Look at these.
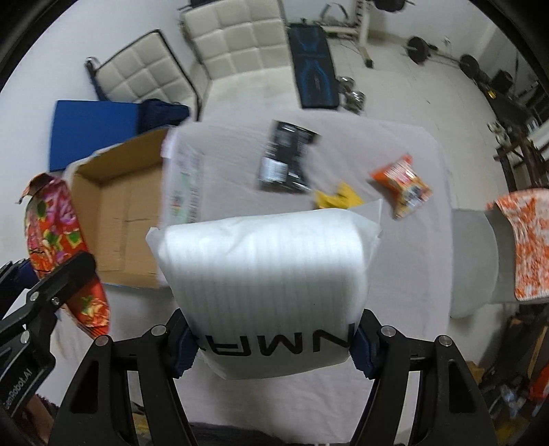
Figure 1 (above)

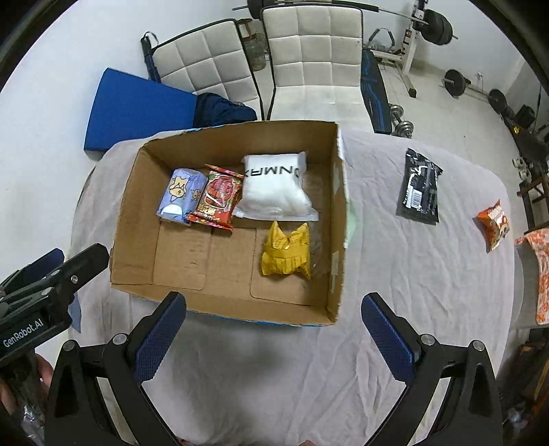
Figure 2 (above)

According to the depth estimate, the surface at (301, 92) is 80 cm from the camera.
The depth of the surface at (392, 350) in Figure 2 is 7 cm.
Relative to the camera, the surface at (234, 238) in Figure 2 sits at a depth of 35 cm.
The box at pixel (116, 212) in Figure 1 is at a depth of 42 cm.
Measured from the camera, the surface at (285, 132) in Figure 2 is 28 cm away.
